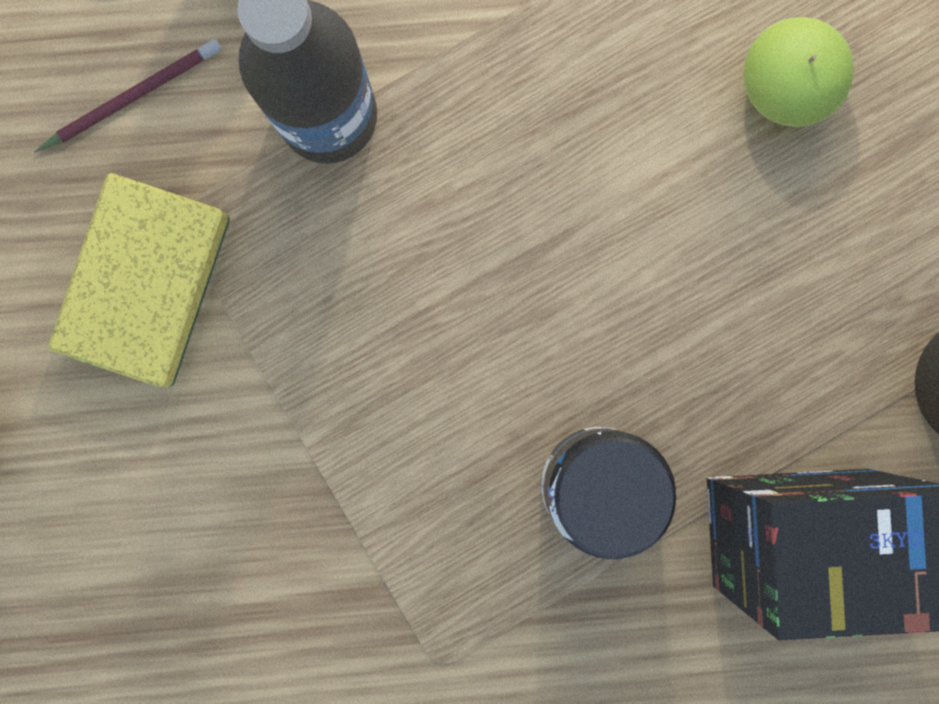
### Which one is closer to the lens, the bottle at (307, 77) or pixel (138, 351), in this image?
The bottle at (307, 77)

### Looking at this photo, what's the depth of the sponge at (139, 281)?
Approximately 79.7 centimeters

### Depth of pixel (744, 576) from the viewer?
Approximately 72.2 centimeters

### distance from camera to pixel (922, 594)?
Approximately 64.8 centimeters

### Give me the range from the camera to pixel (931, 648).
Approximately 82.4 centimeters

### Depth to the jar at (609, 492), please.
Approximately 72.4 centimeters

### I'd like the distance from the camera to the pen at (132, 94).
Approximately 82.4 centimeters

